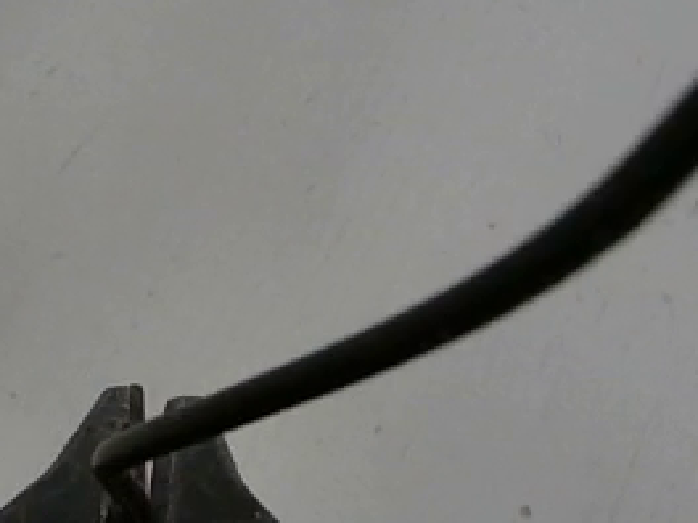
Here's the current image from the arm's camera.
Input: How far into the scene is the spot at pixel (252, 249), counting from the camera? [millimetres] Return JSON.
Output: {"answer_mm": 250}
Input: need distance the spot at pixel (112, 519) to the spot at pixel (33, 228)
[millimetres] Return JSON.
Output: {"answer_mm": 163}
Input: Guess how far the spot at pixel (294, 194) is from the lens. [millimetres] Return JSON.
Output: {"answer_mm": 260}
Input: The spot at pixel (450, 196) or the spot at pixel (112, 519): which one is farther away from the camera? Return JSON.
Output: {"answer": "spot at pixel (450, 196)"}
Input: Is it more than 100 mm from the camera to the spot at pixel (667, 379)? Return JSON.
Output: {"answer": true}
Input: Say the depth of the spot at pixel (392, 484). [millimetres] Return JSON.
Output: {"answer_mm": 222}
